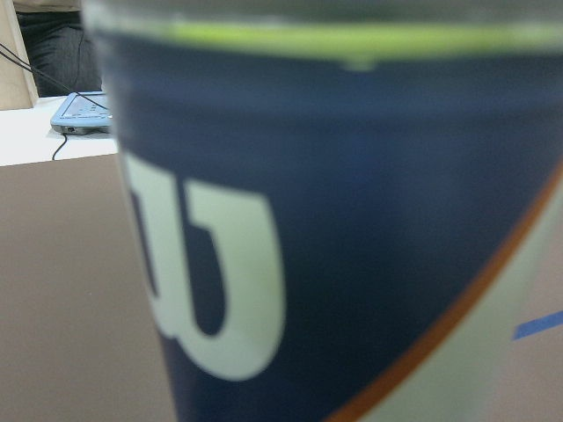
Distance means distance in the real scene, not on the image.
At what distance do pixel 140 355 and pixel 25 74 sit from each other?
97.2cm

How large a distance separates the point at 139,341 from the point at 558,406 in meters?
0.265

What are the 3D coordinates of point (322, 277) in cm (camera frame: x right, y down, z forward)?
(1.6, 2.5, 15.6)

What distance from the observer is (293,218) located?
0.159 meters

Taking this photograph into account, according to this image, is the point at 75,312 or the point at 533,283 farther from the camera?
the point at 533,283

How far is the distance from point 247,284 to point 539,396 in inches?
8.27

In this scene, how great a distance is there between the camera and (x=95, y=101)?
3.118ft

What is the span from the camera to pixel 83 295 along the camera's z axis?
0.312 metres

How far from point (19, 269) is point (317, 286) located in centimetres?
29.2

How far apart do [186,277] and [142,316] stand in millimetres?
134

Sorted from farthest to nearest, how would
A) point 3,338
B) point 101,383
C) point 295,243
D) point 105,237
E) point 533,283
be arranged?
point 105,237 > point 533,283 > point 3,338 > point 101,383 > point 295,243

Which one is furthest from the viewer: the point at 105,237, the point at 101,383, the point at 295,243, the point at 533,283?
the point at 105,237

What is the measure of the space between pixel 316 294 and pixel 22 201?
1.287 feet

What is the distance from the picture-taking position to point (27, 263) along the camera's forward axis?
0.342 meters

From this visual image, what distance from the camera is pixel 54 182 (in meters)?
0.462

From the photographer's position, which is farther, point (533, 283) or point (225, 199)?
point (533, 283)

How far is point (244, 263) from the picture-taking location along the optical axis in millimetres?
161

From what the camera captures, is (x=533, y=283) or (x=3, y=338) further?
(x=533, y=283)

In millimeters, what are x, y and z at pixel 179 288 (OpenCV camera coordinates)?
(-47, 35, 188)

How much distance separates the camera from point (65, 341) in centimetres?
27.4

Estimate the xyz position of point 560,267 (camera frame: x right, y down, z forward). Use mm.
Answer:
(244, 48, 356)

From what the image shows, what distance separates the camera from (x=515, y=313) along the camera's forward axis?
29.6 cm

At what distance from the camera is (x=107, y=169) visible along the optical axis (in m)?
0.493
